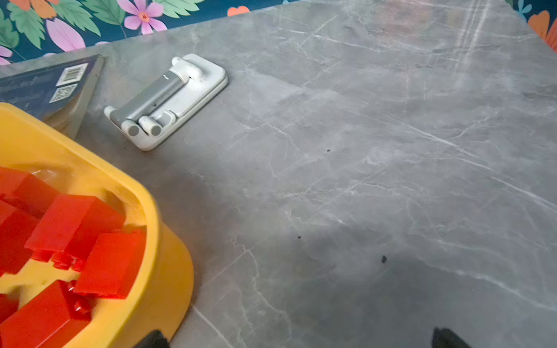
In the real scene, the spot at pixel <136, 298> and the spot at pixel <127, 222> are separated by 0.118m, point to point.
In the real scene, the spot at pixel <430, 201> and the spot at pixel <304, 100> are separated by 0.136m, point to point.
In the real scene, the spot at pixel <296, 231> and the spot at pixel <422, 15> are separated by 0.267m, point to point.
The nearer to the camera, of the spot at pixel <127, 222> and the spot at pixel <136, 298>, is the spot at pixel <136, 298>.
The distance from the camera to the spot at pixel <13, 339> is 0.170m.
